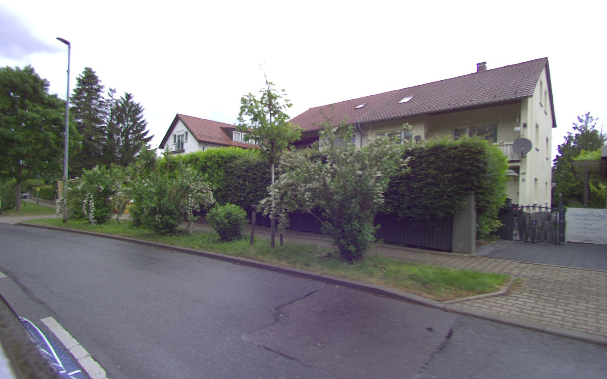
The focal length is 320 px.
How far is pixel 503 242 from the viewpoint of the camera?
8983 millimetres

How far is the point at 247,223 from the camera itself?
9276mm

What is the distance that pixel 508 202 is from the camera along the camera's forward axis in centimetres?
736

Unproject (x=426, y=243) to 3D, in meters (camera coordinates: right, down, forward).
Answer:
(3.09, 1.29, 7.67)

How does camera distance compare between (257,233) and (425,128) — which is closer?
(257,233)

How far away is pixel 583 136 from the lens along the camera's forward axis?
3406 cm

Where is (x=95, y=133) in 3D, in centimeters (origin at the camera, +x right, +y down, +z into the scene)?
(-2567, -676, 3990)

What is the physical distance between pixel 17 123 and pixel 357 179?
2744cm

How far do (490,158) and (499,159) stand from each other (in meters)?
0.16

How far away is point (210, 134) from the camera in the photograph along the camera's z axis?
3754 cm

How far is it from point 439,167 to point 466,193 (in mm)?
797

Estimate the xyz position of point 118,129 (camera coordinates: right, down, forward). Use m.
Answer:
(-22.09, -6.98, 38.65)

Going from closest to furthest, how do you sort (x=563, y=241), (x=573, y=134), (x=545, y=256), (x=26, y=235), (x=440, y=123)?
1. (x=545, y=256)
2. (x=563, y=241)
3. (x=26, y=235)
4. (x=440, y=123)
5. (x=573, y=134)

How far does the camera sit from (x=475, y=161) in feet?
22.5

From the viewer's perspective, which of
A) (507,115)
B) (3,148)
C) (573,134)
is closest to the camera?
(507,115)

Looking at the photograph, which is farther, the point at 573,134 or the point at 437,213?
the point at 573,134

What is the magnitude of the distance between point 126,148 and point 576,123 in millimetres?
53627

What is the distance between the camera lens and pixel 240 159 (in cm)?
1303

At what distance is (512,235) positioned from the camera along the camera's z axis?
981 cm

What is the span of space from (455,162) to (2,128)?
31.5m

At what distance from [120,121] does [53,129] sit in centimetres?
1710

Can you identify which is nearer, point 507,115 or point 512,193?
point 512,193

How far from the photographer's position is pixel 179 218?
35.2 ft
